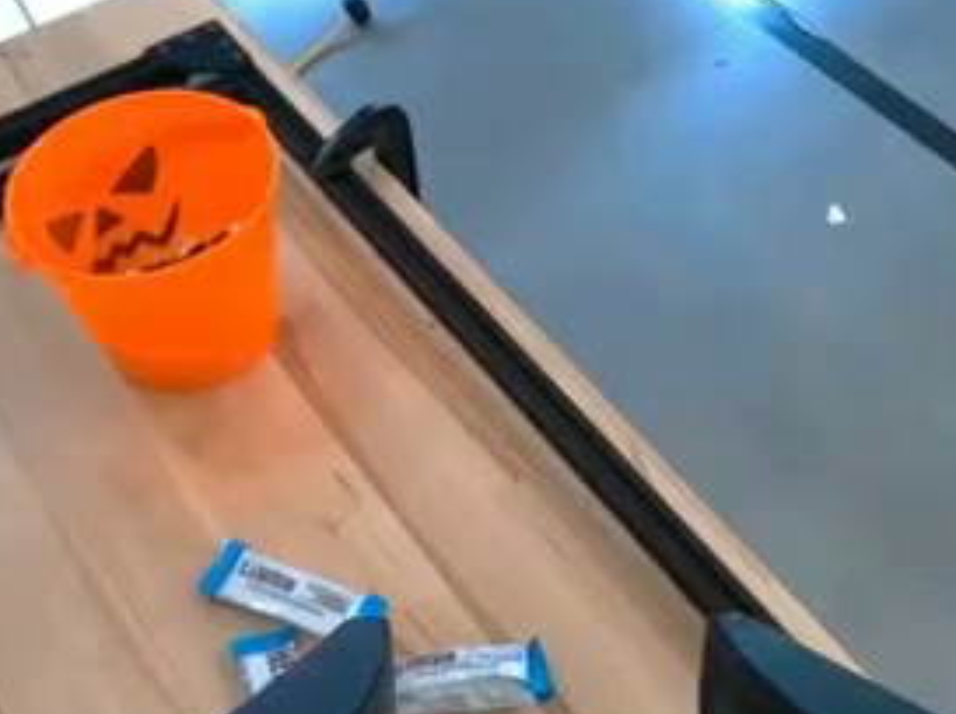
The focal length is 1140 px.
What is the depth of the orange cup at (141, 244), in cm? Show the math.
Real size ≈ 16.8 cm
Opposite edges: (141, 92), (141, 383)
Size in the image = 383 − 92 = 291 px
Depth = focal length × real size ÷ size in the image = 1140 × 16.8 ÷ 291 = 65.8 cm
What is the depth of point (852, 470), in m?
1.65
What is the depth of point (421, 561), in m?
0.60
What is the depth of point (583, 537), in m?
0.61
